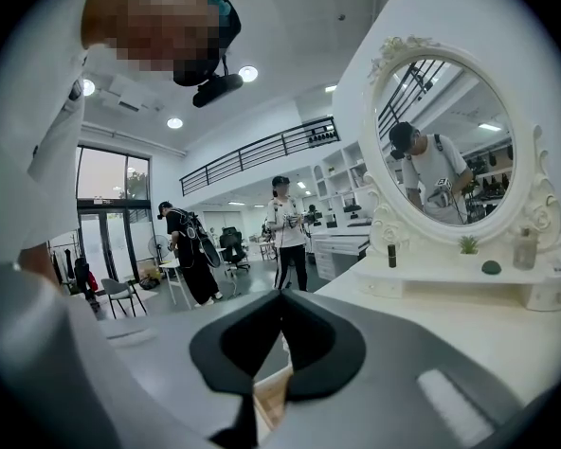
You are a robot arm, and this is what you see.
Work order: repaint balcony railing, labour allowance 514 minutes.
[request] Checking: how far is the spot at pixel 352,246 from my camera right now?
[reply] Roughly 4.5 ft.
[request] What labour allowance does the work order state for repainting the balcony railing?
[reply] The stated labour allowance is 514 minutes.
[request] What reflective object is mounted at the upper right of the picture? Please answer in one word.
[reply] Mirror
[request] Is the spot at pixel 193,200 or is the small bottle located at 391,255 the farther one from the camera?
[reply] That's the spot at pixel 193,200.
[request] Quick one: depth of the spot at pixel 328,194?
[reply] 7.3 ft.
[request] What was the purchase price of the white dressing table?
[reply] The photo cannot tell.
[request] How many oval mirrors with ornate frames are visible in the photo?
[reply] There is one oval mirror with an ornate frame.
